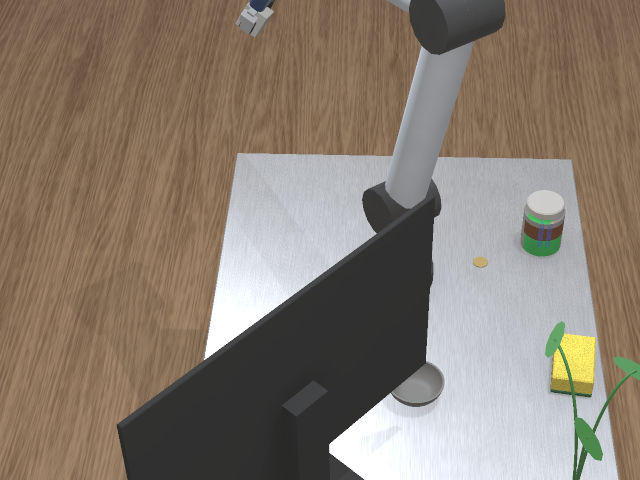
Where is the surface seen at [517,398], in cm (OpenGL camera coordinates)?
(29.6, -23.8, -188.0)

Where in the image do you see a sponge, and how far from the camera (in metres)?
(579,365), 1.879 metres

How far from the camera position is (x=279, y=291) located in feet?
6.75

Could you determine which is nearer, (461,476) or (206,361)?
(206,361)

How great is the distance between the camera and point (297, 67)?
360.2cm

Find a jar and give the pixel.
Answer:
[543,223]

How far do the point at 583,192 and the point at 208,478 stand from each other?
1.92m

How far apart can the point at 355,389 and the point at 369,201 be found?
400 millimetres

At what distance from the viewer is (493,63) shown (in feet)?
11.80

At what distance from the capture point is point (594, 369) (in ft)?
6.15

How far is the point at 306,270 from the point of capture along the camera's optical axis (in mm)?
2091

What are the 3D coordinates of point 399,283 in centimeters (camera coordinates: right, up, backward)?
(10.1, -5.5, -159.4)

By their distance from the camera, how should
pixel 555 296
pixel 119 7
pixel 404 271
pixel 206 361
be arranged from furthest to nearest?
pixel 119 7 > pixel 555 296 > pixel 404 271 > pixel 206 361

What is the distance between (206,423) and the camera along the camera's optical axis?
1413 mm

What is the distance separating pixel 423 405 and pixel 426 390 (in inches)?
1.76

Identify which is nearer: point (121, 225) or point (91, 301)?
point (91, 301)

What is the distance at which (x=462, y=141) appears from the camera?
3336mm

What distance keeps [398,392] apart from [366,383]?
0.24m

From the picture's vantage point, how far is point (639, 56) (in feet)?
11.84
